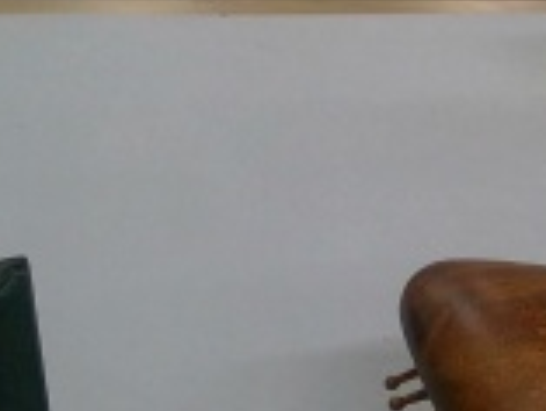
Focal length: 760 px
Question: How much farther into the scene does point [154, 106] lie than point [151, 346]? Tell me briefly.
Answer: 0.129 meters more distance.

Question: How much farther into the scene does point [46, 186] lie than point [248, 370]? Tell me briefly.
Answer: 0.070 meters more distance.

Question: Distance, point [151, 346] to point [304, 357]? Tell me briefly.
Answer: roughly 0.039 meters

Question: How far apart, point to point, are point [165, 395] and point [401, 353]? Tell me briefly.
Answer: It's about 0.063 meters.

